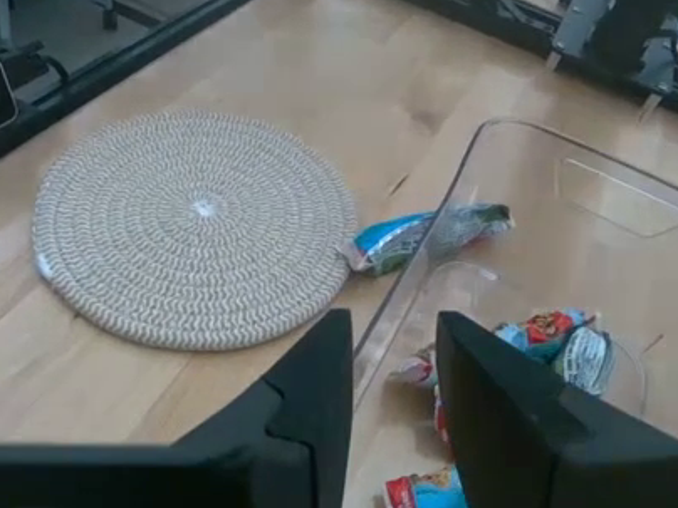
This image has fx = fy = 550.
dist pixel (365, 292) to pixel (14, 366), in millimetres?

191 mm

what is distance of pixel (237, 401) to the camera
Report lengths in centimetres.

7.0 cm

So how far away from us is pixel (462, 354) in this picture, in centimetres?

8.9 cm

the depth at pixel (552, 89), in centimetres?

54.2 cm

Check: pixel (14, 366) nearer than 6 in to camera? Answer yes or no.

No

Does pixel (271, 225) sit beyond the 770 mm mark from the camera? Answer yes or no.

No

